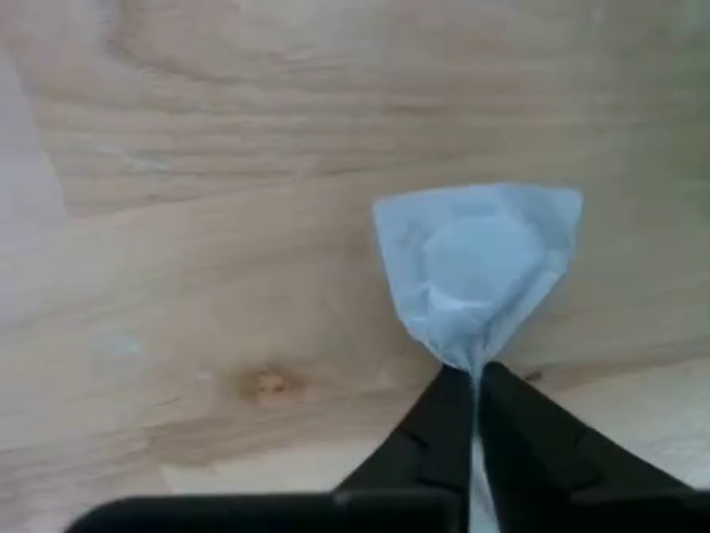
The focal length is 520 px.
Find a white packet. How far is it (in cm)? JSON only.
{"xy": [476, 240], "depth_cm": 9.6}
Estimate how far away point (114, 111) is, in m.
0.08
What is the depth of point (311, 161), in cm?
9.0
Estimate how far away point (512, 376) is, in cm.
9.7
